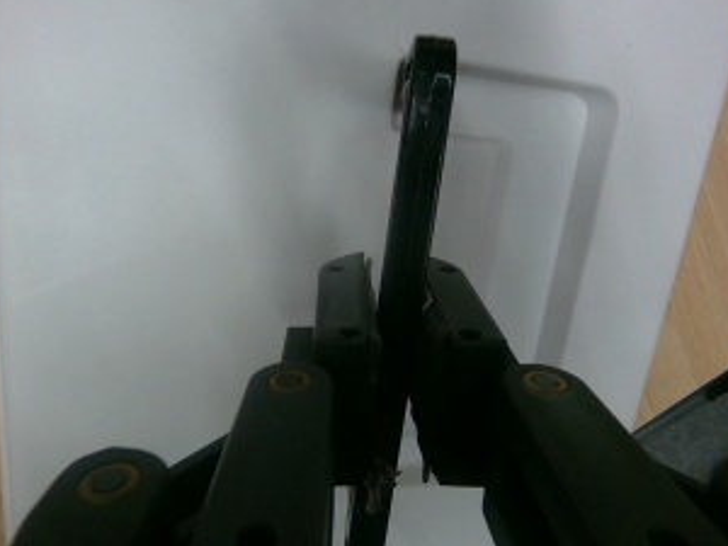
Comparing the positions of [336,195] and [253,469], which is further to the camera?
[336,195]

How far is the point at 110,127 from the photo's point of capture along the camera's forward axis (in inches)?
5.05

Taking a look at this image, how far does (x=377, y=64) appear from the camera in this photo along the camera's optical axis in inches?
5.64

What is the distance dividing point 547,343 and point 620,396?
0.04 metres

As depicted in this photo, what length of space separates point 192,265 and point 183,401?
42mm

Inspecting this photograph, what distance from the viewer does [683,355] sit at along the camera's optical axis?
0.21 m

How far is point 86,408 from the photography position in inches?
5.74

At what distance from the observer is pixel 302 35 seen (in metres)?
0.14

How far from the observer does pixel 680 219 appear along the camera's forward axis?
18.6cm

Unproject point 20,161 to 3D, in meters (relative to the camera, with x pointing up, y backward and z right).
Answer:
(0.027, -0.124, -0.084)

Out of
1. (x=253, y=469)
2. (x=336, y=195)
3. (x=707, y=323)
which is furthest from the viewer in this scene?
(x=707, y=323)

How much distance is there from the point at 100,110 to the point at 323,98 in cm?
5.7

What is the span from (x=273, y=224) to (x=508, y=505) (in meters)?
0.10

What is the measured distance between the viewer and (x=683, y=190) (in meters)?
0.18

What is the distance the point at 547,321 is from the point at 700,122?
3.18 inches

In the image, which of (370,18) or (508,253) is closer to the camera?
(370,18)

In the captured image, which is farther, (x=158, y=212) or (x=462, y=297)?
(x=158, y=212)

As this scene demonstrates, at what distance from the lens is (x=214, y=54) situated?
131 millimetres

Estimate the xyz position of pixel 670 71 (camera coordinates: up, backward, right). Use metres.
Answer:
(0.063, -0.170, 0.096)

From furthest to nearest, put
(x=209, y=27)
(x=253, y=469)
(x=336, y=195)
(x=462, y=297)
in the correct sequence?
(x=336, y=195) > (x=209, y=27) > (x=462, y=297) > (x=253, y=469)

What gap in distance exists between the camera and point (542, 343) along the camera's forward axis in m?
0.18

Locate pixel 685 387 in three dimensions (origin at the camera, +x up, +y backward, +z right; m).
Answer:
(-0.045, -0.213, 0.126)

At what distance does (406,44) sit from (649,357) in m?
0.14
